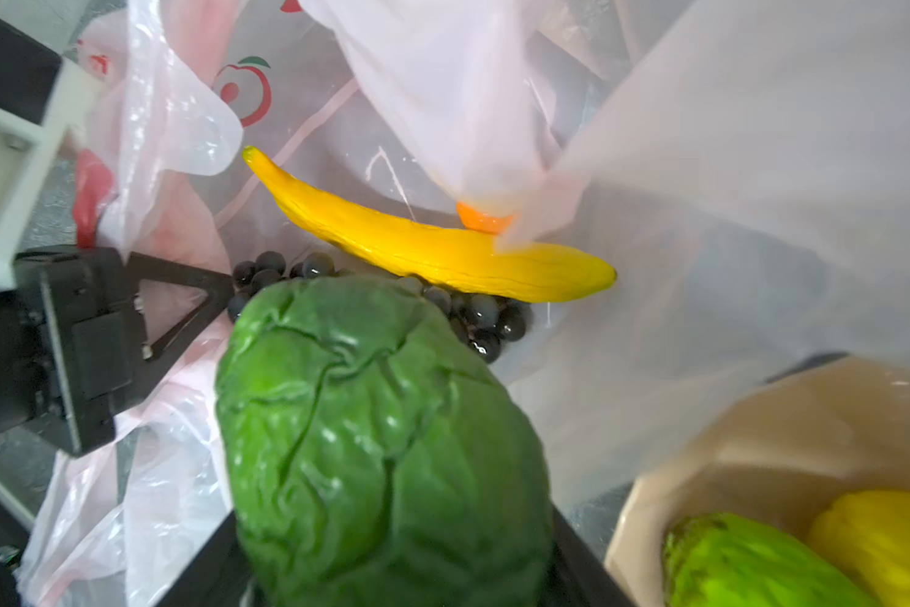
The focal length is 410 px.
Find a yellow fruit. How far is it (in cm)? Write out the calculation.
Location: (544, 272)
Edges: (272, 194), (588, 294)
Apparent size = √((588 − 272)² + (294 − 194)²) = 331 px
Real size ≈ 18.2 cm
Depth = focal length × real size / apparent size = 410 × 18.2 / 331 = 22.5 cm
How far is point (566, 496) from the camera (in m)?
0.228
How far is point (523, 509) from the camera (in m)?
0.068
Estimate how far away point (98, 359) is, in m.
0.149
